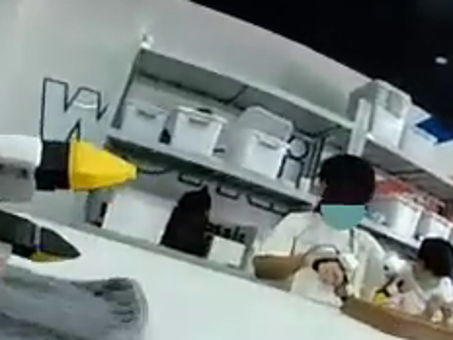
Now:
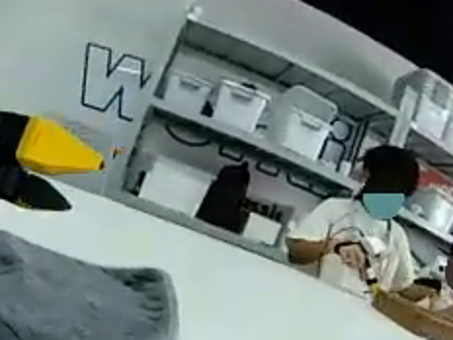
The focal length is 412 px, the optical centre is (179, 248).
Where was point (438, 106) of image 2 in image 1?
[393, 115]
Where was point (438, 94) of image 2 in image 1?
[392, 103]
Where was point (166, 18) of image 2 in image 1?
[120, 49]
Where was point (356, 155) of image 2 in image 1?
[315, 170]
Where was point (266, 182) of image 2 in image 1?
[227, 205]
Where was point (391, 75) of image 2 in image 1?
[344, 89]
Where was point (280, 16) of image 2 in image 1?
[231, 40]
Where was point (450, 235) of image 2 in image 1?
[414, 240]
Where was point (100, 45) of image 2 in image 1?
[56, 80]
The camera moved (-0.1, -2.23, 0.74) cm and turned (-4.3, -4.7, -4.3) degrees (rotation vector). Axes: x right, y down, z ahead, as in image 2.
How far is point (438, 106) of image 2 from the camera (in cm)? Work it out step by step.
Same point in image 1: (393, 115)
Lens distortion: too large to triangulate
Depth by eye ~ 230.5 cm
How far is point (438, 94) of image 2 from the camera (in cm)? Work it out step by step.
Same point in image 1: (392, 103)
Lens distortion: too large to triangulate
Depth by eye ~ 228.4 cm
